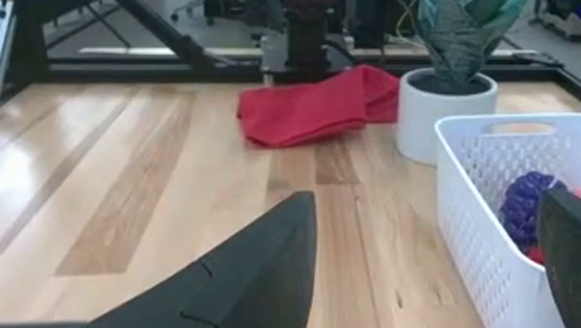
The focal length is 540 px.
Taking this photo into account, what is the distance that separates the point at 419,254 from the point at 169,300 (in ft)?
1.15

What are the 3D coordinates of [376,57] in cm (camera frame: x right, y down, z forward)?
(13.2, -16.3, 80.5)

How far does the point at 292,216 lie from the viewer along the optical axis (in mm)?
94

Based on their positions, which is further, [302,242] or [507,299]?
[507,299]

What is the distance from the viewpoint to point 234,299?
0.07 m

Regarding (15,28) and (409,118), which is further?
(15,28)

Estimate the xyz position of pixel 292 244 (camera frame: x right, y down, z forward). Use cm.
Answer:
(0.1, 1.2, 8.6)

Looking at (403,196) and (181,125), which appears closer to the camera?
(403,196)

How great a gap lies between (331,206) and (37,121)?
0.37 meters

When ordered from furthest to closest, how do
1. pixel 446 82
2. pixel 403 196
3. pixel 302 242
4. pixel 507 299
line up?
pixel 446 82, pixel 403 196, pixel 507 299, pixel 302 242

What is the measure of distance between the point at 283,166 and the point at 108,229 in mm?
164

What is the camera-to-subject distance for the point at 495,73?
75.2cm

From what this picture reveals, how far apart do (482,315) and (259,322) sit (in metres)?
0.29

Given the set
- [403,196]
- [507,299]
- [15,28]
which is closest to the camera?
[507,299]

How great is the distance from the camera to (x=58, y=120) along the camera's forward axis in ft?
2.12

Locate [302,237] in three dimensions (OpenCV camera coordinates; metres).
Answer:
(0.002, 0.012, 0.090)

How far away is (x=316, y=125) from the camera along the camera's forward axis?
56.7 cm

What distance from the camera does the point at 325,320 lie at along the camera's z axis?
1.123 feet

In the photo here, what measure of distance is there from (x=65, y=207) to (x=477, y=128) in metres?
0.34

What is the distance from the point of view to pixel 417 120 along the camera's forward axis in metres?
0.50

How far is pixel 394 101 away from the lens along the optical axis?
64.1cm

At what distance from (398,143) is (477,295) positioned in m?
0.24

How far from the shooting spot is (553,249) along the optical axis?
0.09 m
